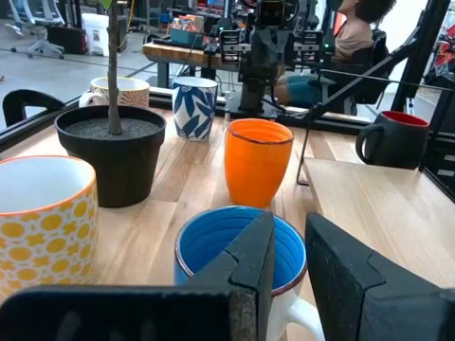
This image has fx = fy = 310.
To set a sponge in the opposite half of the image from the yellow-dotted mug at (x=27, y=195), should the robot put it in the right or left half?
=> right
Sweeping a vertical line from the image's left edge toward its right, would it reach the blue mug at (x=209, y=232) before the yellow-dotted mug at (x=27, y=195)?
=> no
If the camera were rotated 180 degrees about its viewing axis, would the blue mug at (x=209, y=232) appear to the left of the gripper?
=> no
